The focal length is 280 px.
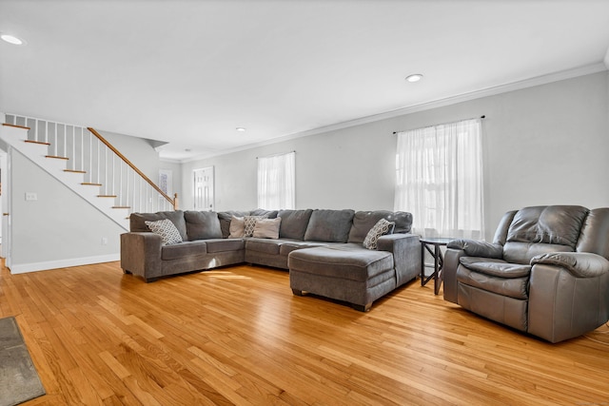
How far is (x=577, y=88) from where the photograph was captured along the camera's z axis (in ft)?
10.1

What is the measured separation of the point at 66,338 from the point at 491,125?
15.8 feet

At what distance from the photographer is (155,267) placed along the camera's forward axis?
147 inches

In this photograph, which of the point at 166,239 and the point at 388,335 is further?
the point at 166,239

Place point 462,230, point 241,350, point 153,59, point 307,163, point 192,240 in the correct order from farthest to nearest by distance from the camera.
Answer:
point 307,163 → point 192,240 → point 462,230 → point 153,59 → point 241,350

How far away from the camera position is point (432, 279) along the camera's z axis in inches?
149

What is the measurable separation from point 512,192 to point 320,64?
2744 mm

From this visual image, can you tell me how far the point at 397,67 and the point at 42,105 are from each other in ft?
16.0

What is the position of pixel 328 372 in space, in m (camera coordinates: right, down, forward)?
(0.14, 0.99, 1.65)

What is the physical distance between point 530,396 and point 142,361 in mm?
2194

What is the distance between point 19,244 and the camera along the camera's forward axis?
4348mm

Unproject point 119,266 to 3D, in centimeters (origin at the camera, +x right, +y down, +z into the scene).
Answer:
(-315, 109, 479)

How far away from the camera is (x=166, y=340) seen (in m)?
2.05

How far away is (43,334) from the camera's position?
7.14 feet

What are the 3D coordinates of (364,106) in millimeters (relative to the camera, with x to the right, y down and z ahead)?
(905, -1440, 4215)

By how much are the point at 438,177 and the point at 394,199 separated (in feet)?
2.34

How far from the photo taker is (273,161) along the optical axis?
241 inches

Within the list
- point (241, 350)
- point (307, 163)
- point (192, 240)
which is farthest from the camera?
point (307, 163)

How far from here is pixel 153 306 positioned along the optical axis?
9.09ft

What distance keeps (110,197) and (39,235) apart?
1175mm

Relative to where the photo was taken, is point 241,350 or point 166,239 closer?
point 241,350

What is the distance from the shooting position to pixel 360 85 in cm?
346
